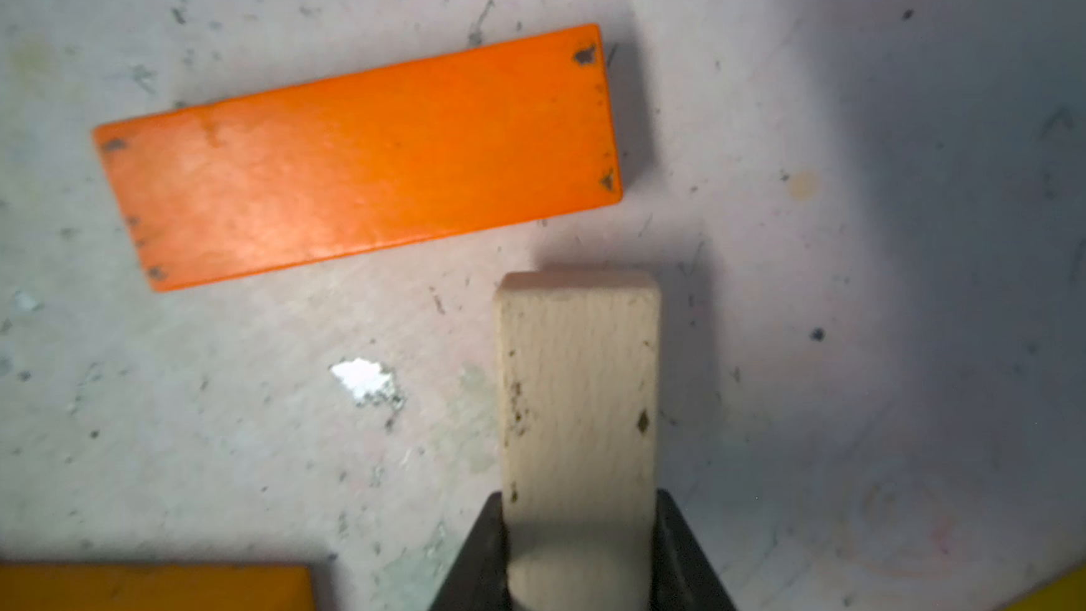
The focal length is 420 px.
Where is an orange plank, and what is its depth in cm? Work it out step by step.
Location: (361, 158)
Edge pixels: (121, 213), (611, 112)
Size in the image = sqrt((611 - 121)**2 + (213 - 112)**2) = 500 px
Physical size ~ 9.0 cm
Distance = focal length * physical size / size in the image = 420 * 9.0 / 500 = 7.6 cm
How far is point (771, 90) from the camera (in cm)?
8.7
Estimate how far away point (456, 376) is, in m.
0.098
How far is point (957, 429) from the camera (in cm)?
10.3
